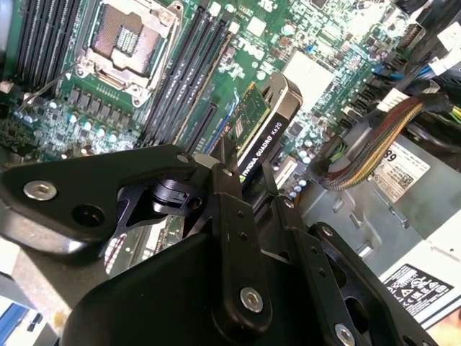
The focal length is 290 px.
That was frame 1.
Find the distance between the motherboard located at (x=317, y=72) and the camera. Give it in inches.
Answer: The z-distance from the camera to the motherboard located at (x=317, y=72) is 10.4 inches.
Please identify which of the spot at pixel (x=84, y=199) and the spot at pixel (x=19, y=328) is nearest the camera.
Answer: Comparing how far the spot at pixel (x=84, y=199) and the spot at pixel (x=19, y=328) are from the camera, the nearer is the spot at pixel (x=84, y=199).
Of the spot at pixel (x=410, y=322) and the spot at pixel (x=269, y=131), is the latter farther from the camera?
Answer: yes
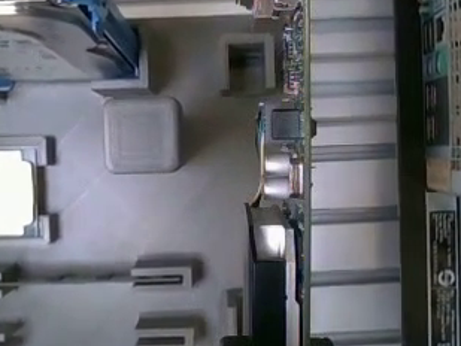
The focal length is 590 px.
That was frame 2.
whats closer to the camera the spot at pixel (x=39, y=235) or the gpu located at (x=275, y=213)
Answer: In this photo, of the spot at pixel (x=39, y=235) and the gpu located at (x=275, y=213), the one closer to the camera is the gpu located at (x=275, y=213).
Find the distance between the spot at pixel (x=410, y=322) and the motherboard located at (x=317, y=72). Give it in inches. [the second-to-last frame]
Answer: The distance separating the spot at pixel (x=410, y=322) and the motherboard located at (x=317, y=72) is roughly 9.0 inches.
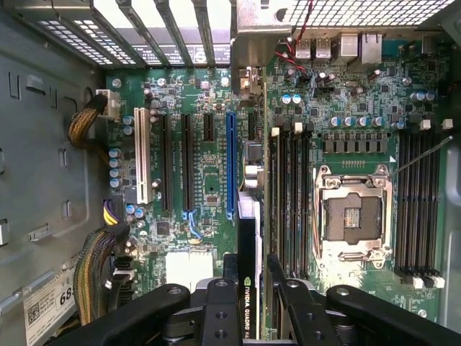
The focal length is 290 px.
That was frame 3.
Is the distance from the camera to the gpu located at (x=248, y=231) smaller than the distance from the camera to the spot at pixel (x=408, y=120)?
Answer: yes
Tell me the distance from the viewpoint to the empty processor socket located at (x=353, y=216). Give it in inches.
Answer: The camera sees the empty processor socket located at (x=353, y=216) at a depth of 10.7 inches.
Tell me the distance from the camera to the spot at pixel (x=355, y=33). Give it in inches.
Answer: The z-distance from the camera to the spot at pixel (x=355, y=33) is 9.1 inches.
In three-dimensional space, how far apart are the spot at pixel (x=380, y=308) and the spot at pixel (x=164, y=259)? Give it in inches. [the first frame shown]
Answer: The distance from the spot at pixel (x=380, y=308) to the spot at pixel (x=164, y=259) is 2.7 inches.
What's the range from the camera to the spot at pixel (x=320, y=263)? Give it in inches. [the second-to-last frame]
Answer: The distance from the camera to the spot at pixel (x=320, y=263) comes out to 14.5 inches.
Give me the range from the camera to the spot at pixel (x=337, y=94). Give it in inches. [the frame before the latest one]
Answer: The distance between the lens and the spot at pixel (x=337, y=94) is 14.4 inches.
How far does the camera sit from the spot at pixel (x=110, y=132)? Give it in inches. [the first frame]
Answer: The image puts the spot at pixel (x=110, y=132) at a depth of 11.6 inches.
